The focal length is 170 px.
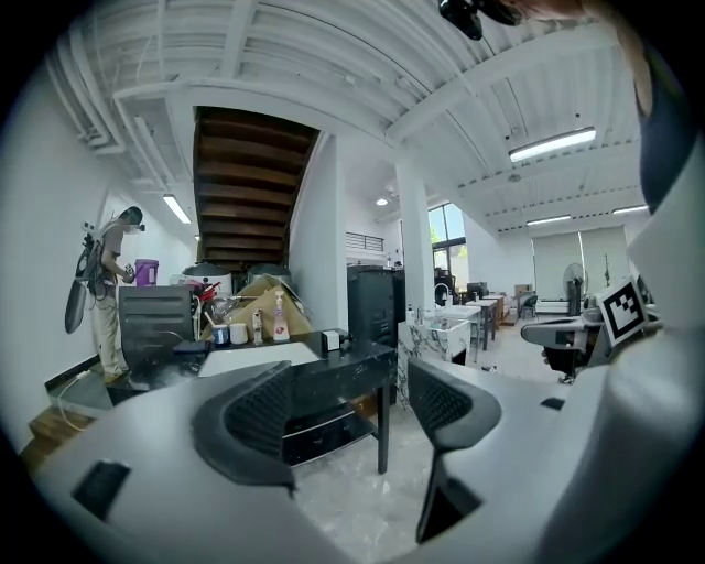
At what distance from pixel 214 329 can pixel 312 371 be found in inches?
20.98

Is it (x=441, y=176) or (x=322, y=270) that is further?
(x=441, y=176)

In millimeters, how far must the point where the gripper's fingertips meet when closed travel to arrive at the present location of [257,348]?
761

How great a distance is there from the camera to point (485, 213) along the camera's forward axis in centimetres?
346.2

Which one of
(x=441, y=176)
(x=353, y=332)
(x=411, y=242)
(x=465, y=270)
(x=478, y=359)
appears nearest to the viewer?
(x=353, y=332)

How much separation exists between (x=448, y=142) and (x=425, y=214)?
1103 millimetres

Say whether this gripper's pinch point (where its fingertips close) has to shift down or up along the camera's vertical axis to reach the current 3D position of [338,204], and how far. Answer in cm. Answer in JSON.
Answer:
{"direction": "up", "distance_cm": 72.1}

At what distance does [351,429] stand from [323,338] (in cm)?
55.4

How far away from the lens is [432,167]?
6.714 feet

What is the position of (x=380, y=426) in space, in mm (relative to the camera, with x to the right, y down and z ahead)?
(130, 697, 644)

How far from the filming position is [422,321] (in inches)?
56.14

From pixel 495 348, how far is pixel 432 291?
6.664ft

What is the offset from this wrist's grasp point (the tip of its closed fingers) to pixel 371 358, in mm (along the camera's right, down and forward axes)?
(60, 233, 475)

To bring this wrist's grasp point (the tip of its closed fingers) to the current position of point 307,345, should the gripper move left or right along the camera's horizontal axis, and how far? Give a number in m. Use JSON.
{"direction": "left", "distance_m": 0.224}

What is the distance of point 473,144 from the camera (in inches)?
58.60

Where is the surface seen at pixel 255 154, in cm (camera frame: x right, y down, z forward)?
(-101.7, -131.8, 132.3)

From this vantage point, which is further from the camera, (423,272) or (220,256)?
(220,256)

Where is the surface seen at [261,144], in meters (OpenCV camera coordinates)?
(-0.977, -1.463, 1.339)

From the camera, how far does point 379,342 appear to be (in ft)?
5.122

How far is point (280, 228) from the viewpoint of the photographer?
2.308 m

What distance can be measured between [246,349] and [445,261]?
703.8 cm

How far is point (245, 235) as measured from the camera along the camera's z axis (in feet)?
6.980

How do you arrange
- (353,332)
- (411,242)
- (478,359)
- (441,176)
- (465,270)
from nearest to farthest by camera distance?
(353,332) < (411,242) < (478,359) < (441,176) < (465,270)

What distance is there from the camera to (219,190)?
148.1cm

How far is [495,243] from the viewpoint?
187.76 inches

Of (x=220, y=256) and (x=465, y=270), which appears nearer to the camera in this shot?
(x=220, y=256)

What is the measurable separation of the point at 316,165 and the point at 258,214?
0.978 meters
